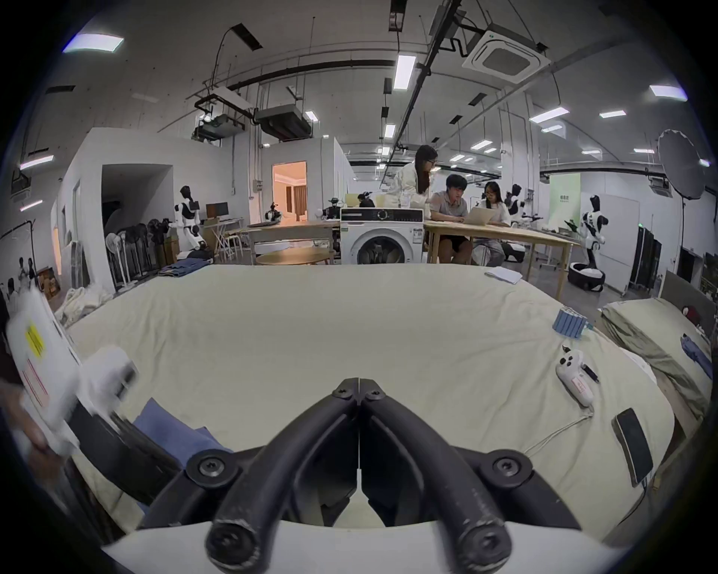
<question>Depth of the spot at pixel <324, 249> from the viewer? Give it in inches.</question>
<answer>82.3 in</answer>
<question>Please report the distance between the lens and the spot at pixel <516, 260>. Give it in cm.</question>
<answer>345.9 cm</answer>
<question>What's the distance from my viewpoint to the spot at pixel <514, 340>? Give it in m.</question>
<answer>0.400 m</answer>
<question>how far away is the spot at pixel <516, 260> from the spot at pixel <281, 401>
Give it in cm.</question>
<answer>459.6 cm</answer>
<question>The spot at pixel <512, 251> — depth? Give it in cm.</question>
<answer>334.9 cm</answer>
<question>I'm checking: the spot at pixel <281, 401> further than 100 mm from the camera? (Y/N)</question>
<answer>Y</answer>
